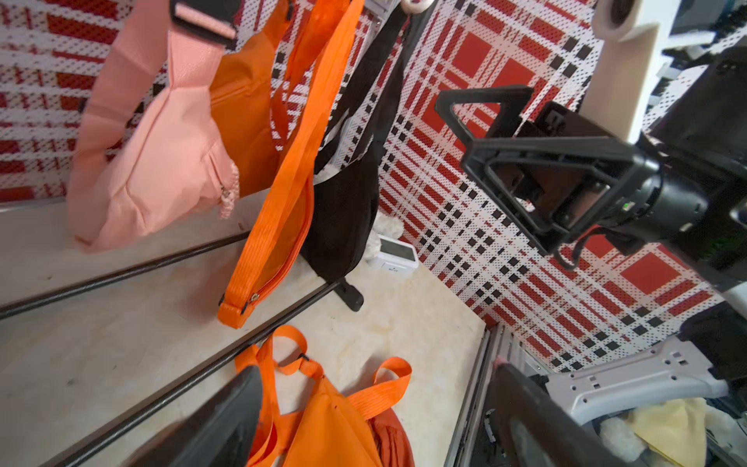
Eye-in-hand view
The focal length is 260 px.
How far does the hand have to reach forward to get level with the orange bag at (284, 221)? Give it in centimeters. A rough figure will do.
roughly 21 centimeters
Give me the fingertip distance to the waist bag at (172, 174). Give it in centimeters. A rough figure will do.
roughly 23 centimeters
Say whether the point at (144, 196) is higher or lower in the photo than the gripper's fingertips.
higher
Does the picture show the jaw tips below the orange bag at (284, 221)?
yes
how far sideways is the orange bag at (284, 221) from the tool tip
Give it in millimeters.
left by 105 millimeters
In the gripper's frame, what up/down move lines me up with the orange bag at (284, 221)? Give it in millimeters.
down by 36 millimeters
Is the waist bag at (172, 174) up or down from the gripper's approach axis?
up
